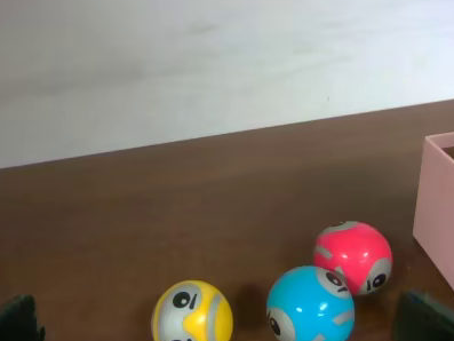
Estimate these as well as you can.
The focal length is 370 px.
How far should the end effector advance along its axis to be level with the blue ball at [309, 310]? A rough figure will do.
10 centimeters
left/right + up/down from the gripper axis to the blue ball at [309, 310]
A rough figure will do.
Right 6 centimeters, down 10 centimeters
